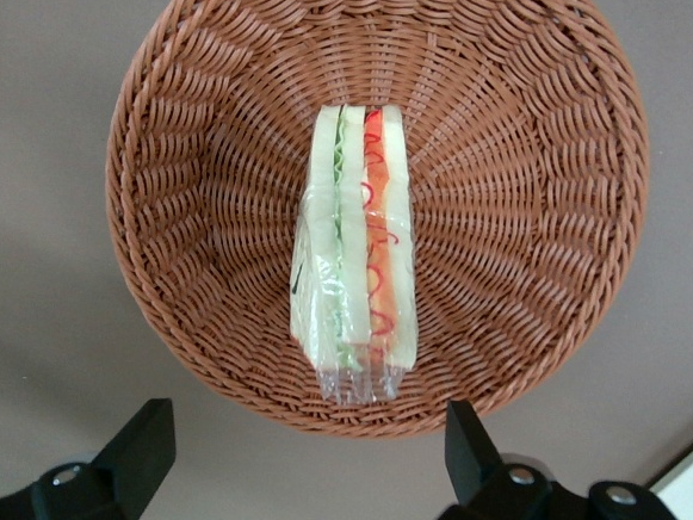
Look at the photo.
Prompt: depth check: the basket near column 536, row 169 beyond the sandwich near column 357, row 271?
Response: yes

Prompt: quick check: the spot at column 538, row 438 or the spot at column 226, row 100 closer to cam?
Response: spot at column 226, row 100

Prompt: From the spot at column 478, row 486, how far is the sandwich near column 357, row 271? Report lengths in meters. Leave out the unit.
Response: 0.112

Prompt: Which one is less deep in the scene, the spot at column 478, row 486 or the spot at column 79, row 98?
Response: spot at column 478, row 486

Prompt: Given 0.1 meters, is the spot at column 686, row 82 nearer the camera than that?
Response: no

